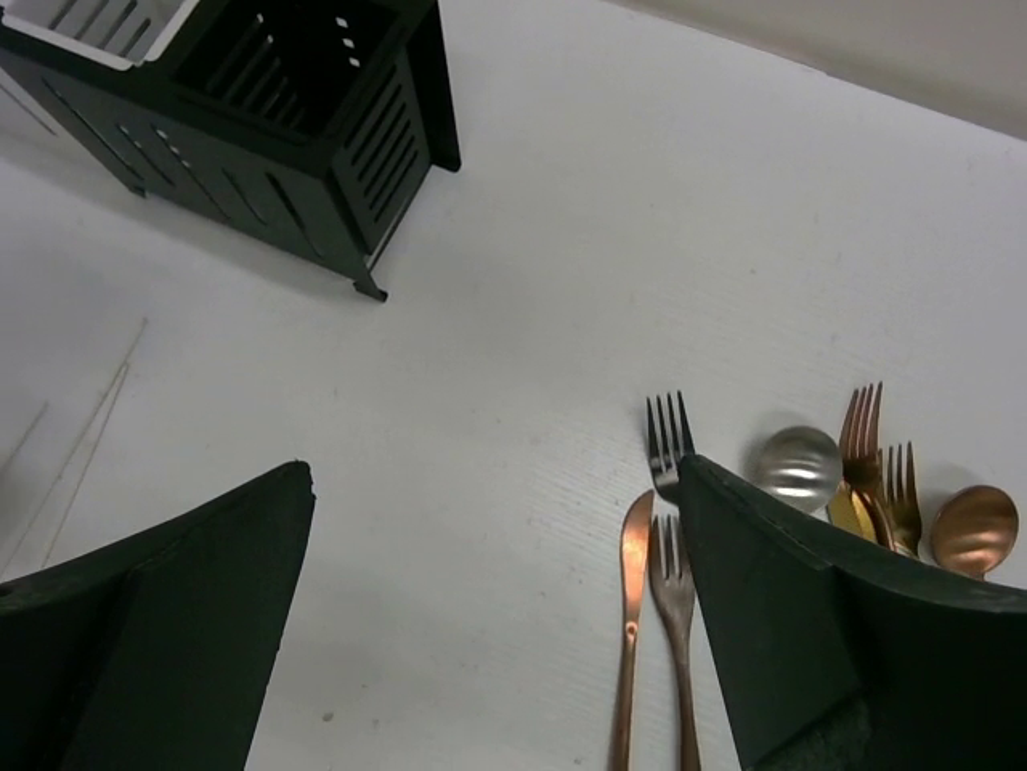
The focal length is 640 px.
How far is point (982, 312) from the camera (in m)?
0.383
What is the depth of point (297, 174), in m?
0.267
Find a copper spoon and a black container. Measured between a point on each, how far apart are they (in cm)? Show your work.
Copper spoon: pixel (979, 522), depth ≈ 32.6 cm
Black container: pixel (305, 151), depth ≈ 26.5 cm
Offset in the image plane ≈ 37.1 cm
Depth offset = 32.6 − 26.5 = 6.1 cm
Total distance = √(offset in the image plane² + depth offset²) = √(37.1² + 6.1²) = 37.6 cm
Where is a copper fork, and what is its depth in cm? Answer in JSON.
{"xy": [901, 485], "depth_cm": 35.0}
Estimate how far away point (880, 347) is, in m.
0.377
